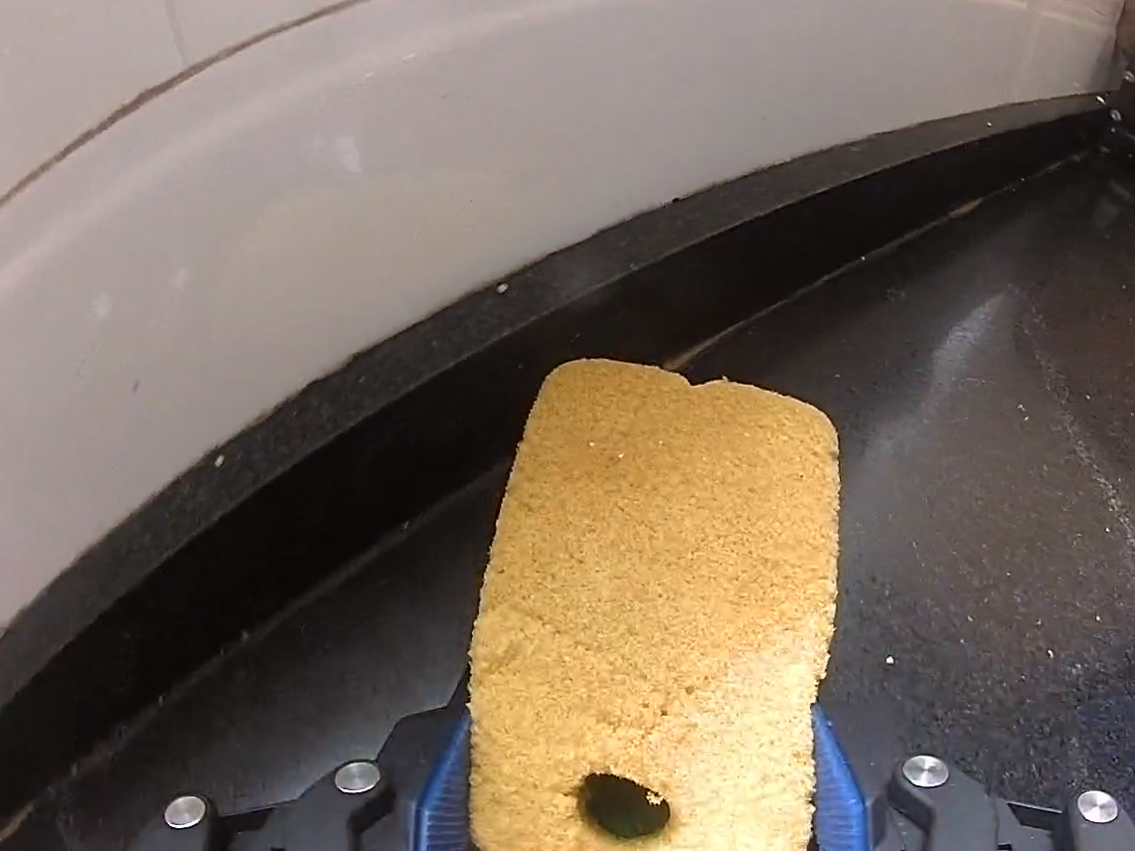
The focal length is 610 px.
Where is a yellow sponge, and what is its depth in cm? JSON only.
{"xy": [651, 638], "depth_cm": 10.2}
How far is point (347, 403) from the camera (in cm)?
11.5
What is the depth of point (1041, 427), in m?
0.165
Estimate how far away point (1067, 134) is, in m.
0.256
